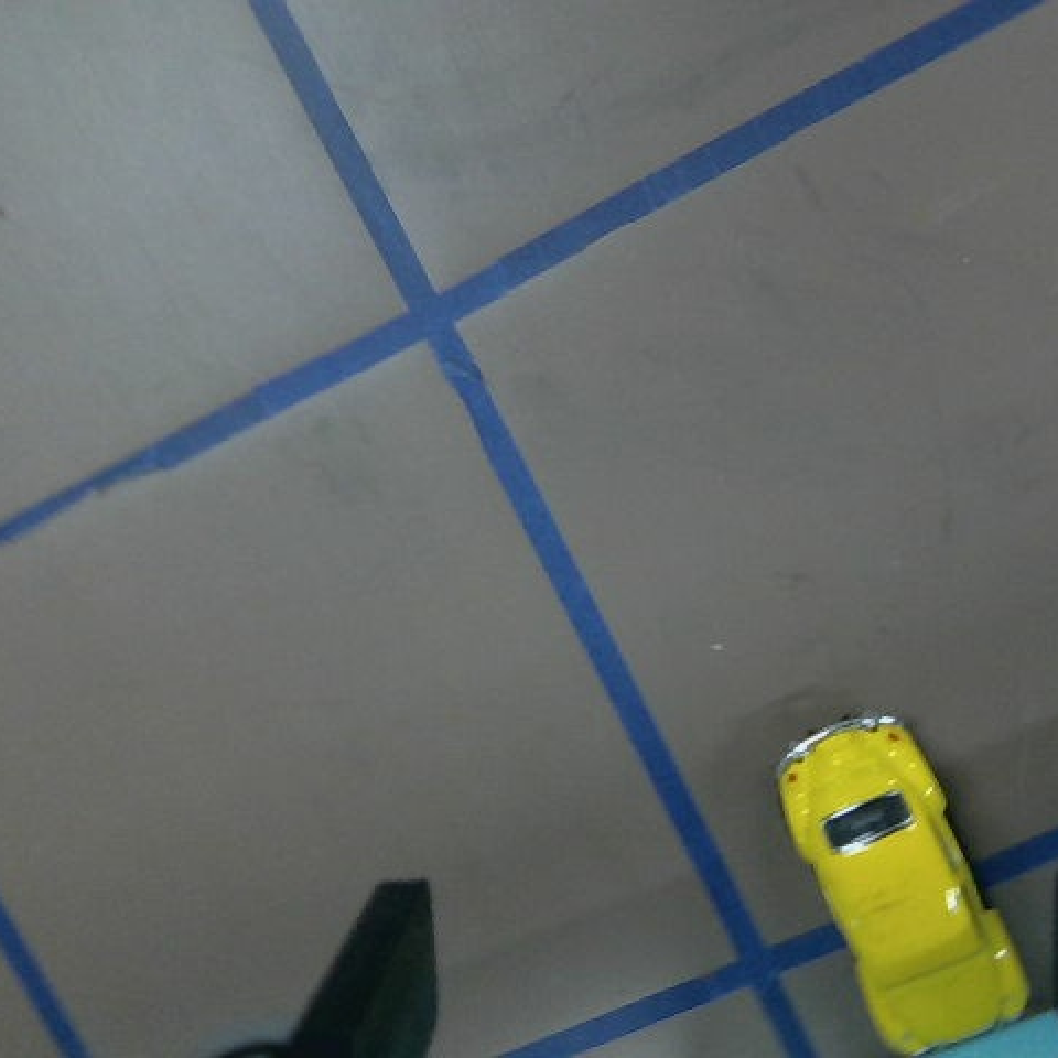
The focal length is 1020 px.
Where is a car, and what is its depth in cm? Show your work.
Location: (860, 792)
Edges: (831, 911), (962, 854)
Size in pixels = √((962 − 831)² + (911 − 854)²) = 143 px
Actual size ≈ 4.3 cm
Distance from the camera = focal length × actual size / size in pixels = 1020 × 4.3 / 143 = 30.7 cm
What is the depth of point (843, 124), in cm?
30.0
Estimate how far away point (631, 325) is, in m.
0.314
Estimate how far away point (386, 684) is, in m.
0.336
